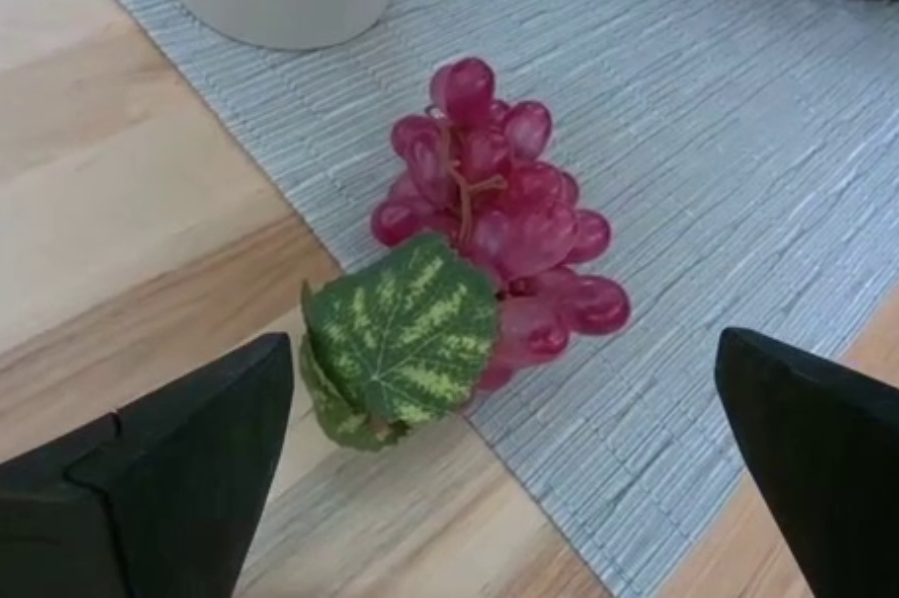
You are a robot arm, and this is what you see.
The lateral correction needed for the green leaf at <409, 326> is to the left.
